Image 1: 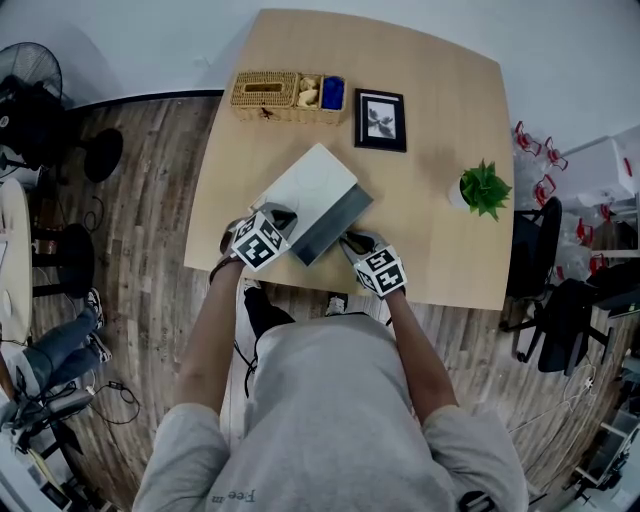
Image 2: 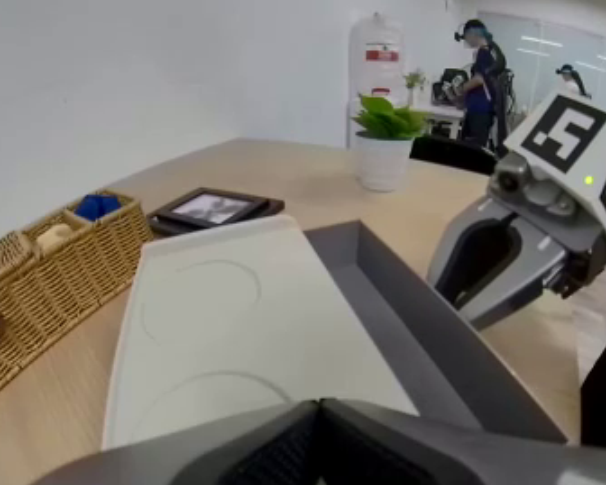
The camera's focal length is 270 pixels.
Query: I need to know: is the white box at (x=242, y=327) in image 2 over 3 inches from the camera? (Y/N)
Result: Y
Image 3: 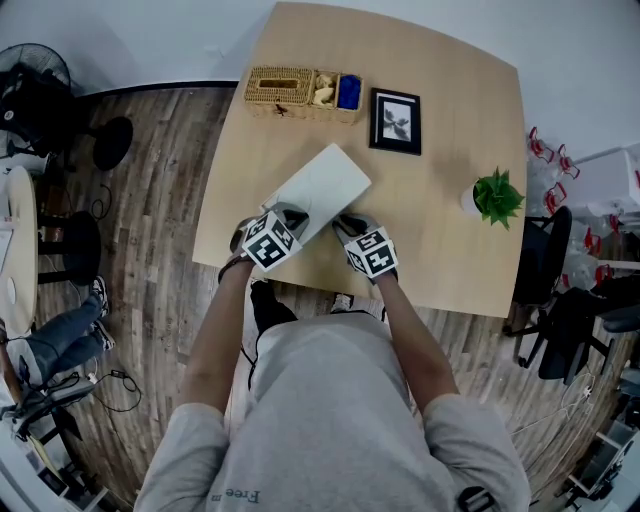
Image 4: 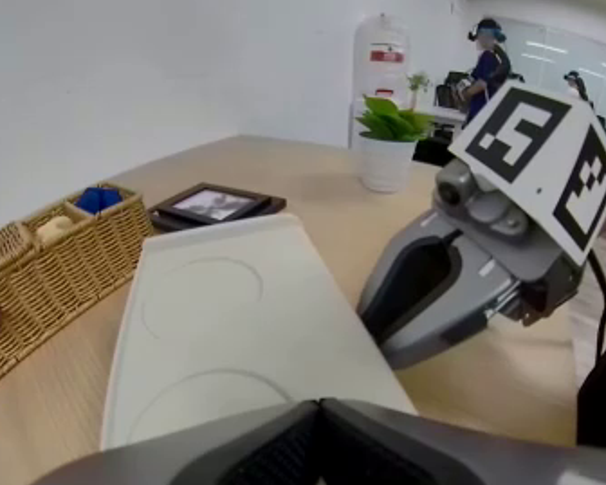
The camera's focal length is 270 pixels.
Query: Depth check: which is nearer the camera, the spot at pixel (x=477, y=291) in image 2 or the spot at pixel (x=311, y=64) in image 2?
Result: The spot at pixel (x=477, y=291) in image 2
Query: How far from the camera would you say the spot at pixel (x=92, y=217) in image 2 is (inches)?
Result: 12.0 inches
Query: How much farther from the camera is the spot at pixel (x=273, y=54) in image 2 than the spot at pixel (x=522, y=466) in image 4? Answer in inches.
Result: 37.9 inches
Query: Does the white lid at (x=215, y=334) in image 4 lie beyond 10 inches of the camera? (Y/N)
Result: N
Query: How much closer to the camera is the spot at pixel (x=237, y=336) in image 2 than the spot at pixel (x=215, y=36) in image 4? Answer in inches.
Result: 25.0 inches
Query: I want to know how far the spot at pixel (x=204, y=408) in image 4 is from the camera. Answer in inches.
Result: 4.3 inches
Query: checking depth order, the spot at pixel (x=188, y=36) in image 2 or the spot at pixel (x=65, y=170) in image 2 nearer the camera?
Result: The spot at pixel (x=65, y=170) in image 2
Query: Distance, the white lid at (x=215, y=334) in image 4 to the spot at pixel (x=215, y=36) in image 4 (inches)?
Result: 39.7 inches
